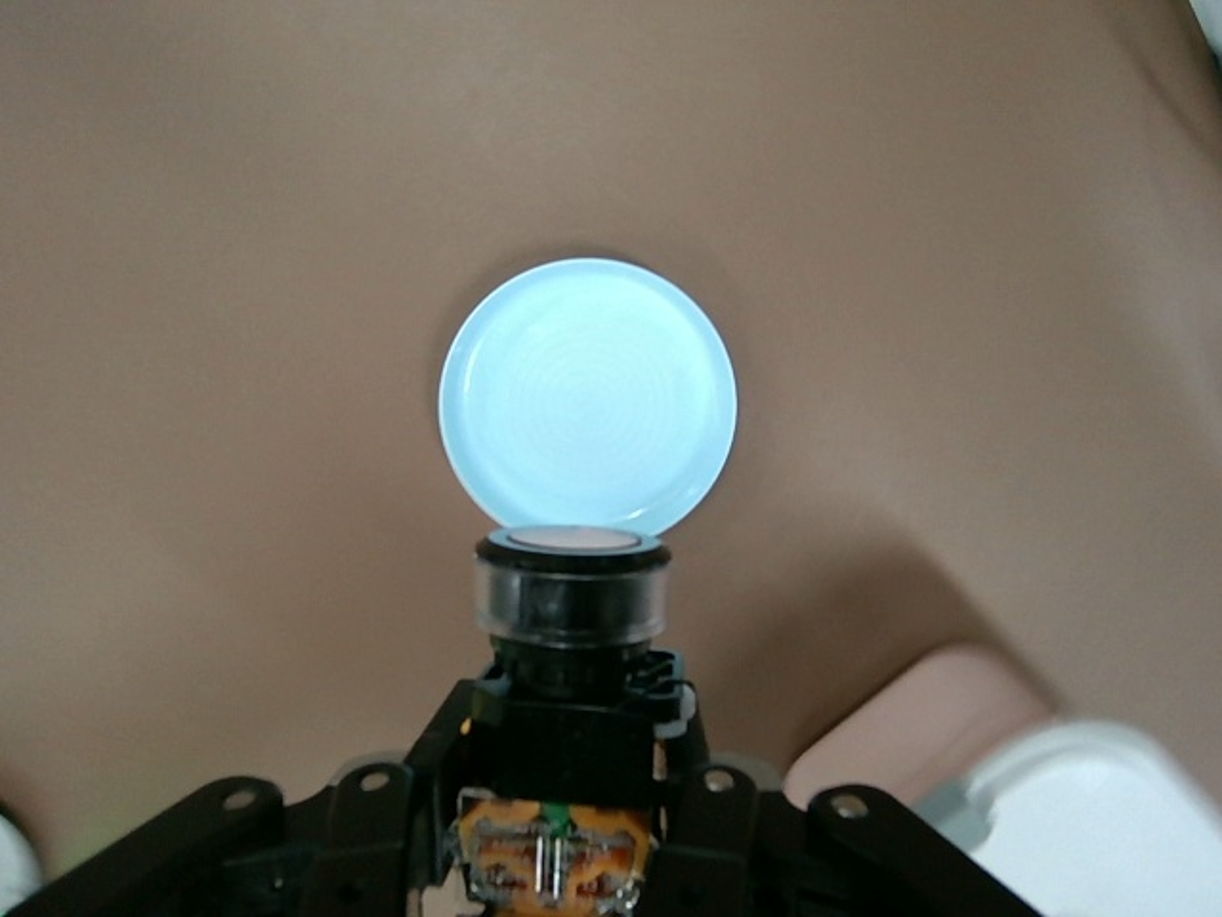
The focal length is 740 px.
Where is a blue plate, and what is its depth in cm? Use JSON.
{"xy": [587, 392], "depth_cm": 47.4}
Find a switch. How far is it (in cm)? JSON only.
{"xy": [569, 633], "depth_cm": 12.5}
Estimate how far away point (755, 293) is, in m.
0.47
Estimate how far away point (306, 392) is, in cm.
47.3
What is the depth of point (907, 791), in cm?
42.7
